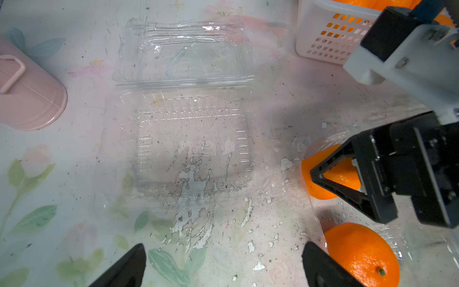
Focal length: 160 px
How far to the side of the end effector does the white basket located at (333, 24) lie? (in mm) 164 mm right
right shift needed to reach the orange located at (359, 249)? Yes
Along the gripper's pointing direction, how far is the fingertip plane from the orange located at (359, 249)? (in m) 0.051 m
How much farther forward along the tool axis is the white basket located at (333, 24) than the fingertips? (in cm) 23.4 cm
